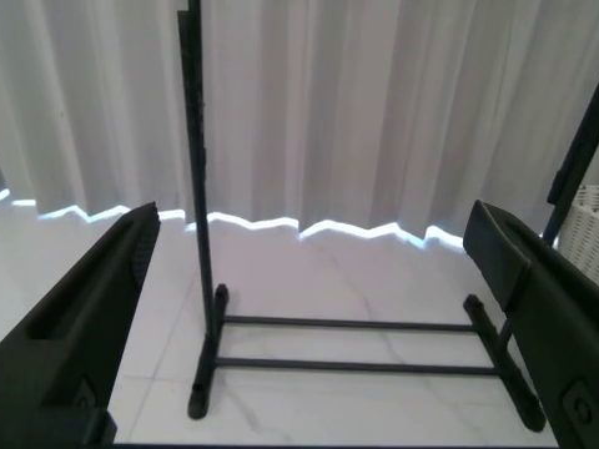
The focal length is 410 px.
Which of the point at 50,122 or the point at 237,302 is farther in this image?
the point at 50,122

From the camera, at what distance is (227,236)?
1.404 metres

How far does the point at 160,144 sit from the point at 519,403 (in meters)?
1.245

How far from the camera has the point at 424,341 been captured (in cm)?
105.5

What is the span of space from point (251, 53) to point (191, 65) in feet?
2.120

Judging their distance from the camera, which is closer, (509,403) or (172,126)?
(509,403)

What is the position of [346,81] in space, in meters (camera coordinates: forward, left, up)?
(1.251, -0.144, 0.440)

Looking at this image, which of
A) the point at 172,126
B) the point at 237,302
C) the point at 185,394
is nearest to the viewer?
the point at 185,394

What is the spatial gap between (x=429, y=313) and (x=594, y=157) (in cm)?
78.3

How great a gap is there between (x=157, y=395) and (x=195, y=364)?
4.28 inches

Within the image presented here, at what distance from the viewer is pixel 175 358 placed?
94.2cm

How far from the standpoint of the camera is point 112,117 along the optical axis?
1.328 meters

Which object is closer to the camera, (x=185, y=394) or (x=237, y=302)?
(x=185, y=394)

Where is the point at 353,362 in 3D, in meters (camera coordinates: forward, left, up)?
(0.968, -0.129, -0.330)

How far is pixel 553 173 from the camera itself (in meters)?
1.372

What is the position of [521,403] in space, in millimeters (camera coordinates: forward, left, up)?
(895, -483, -392)

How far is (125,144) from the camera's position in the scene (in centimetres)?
135.9

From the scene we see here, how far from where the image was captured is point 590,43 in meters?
1.193

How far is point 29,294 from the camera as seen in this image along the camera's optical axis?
1.078m

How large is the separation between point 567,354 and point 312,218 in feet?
4.344

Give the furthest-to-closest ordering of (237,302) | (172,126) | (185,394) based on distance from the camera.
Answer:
(172,126), (237,302), (185,394)

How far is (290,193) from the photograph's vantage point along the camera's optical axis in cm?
143.0

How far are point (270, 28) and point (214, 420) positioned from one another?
1041 mm
